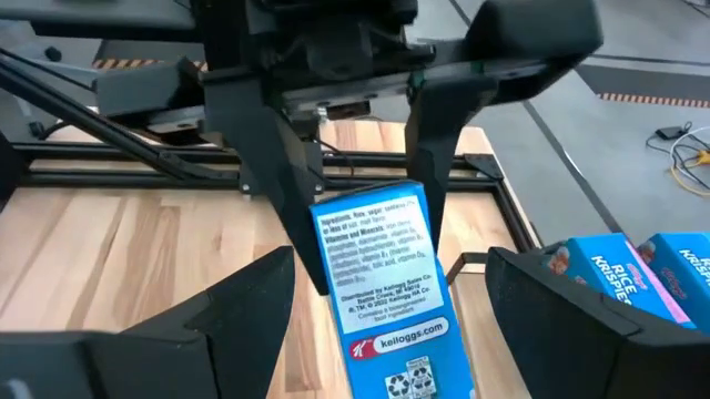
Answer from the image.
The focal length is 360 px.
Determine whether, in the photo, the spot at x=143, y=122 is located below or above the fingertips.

Above.

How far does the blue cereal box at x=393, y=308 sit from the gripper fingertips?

About 1.0in.

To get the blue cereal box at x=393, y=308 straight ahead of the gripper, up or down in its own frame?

Down.

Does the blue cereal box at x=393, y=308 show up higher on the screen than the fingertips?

No.

